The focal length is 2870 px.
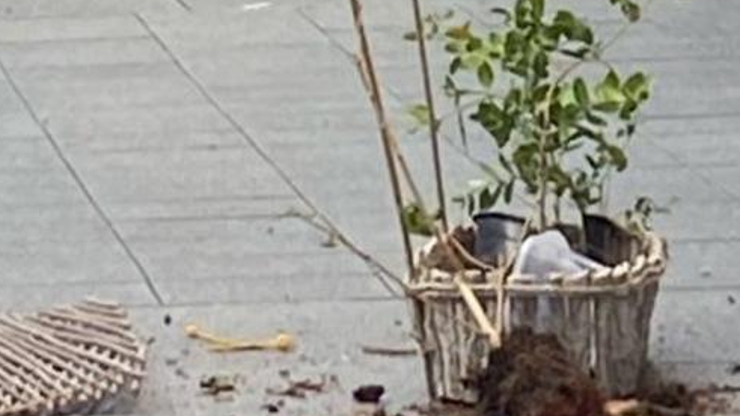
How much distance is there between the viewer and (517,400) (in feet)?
19.3

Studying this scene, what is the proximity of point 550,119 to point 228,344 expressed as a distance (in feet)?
3.10

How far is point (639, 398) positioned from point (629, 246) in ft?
1.17

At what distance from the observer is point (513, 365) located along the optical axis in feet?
19.4

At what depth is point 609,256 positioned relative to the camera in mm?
6373

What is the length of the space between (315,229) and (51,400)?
171cm

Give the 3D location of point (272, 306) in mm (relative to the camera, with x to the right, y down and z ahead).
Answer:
(-238, 240, 6963)

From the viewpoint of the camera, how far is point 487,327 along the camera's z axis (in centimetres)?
589

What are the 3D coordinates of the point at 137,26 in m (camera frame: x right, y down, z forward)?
(-0.84, -0.66, 10.39)

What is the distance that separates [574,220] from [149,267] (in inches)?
44.0

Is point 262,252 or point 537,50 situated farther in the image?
point 262,252

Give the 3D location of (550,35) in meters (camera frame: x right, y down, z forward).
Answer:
(0.40, -0.38, 6.32)

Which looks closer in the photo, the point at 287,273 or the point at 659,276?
the point at 659,276

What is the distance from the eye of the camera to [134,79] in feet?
31.3

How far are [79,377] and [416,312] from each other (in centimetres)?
76

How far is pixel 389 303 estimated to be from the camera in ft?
23.0

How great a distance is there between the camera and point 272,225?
7739mm

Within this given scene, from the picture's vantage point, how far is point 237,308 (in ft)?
22.8

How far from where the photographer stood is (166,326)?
22.2ft

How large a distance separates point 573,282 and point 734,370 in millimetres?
713

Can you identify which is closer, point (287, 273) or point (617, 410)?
point (617, 410)
